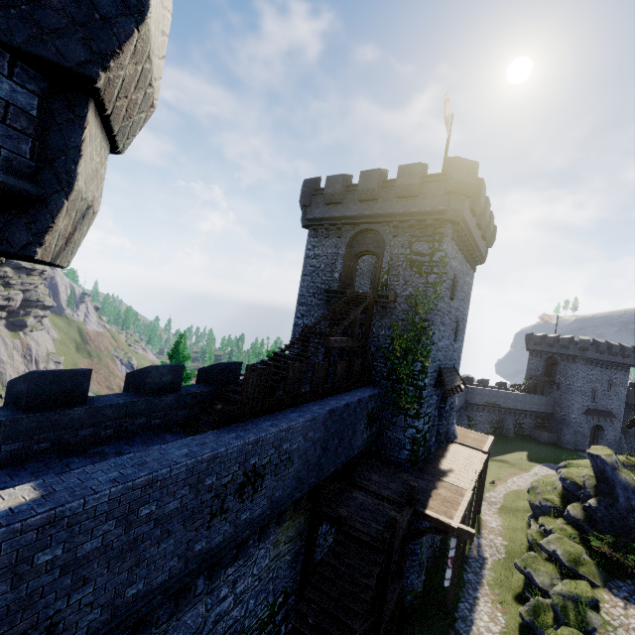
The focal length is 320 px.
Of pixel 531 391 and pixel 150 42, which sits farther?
pixel 531 391

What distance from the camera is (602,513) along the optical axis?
62.4ft

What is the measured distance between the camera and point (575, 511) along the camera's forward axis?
2002cm

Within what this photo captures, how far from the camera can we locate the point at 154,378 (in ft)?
34.0

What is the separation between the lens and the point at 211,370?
510 inches

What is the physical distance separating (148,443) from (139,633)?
4.15 m

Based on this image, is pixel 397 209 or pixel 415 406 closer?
pixel 415 406

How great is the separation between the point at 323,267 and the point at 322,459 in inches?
520

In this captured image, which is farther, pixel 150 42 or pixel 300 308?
pixel 300 308

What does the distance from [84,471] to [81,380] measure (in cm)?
380

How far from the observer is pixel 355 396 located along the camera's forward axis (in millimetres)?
15289

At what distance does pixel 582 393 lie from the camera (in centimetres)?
4978

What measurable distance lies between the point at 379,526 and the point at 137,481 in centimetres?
985

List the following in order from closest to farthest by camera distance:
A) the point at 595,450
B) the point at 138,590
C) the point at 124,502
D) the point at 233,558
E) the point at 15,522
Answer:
1. the point at 15,522
2. the point at 124,502
3. the point at 138,590
4. the point at 233,558
5. the point at 595,450

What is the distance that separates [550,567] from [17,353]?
94011mm

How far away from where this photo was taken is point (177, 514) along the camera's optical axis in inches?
256

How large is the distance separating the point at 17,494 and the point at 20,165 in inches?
200

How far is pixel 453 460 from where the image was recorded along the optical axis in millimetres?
20109

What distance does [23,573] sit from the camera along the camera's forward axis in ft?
14.3

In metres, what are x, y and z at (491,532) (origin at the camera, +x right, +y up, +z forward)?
(12.46, -15.37, 22.72)

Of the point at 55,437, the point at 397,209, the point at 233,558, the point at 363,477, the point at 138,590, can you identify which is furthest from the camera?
the point at 397,209

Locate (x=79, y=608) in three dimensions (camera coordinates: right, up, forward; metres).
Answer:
(-3.80, -4.66, 5.08)

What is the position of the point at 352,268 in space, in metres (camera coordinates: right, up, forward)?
(2.33, 3.26, 21.05)
